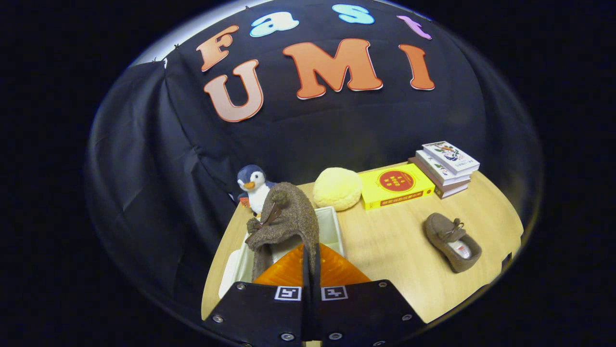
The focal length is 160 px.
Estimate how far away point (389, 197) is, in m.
0.464
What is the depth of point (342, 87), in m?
0.536
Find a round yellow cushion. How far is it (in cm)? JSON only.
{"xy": [337, 191], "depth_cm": 46.4}
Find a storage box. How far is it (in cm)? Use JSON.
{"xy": [238, 268], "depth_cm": 22.3}
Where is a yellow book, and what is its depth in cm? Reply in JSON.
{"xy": [396, 184], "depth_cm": 50.3}
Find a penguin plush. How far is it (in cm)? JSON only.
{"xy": [253, 183], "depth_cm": 50.6}
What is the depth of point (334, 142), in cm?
68.9
